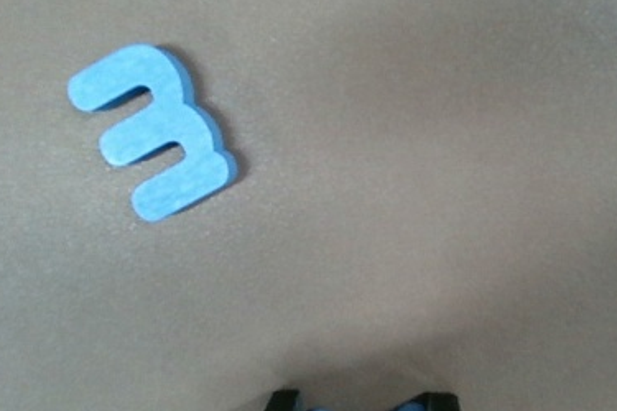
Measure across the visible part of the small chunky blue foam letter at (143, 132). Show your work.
Real size ≈ 2.4 cm
Edge pixels: (104, 155), (194, 105)
Size in pixels = √((194 - 104)² + (155 - 105)²) = 103 px
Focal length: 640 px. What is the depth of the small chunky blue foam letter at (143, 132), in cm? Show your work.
Depth = focal length · real size / size in pixels = 640 · 2.4 / 103 = 14.9 cm
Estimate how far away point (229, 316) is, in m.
0.153
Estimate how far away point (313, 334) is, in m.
0.153
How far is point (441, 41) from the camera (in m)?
0.142
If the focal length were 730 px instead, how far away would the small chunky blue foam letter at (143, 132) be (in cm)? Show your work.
Depth = focal length · real size / size in pixels = 730 · 2.4 / 103 = 17.0 cm
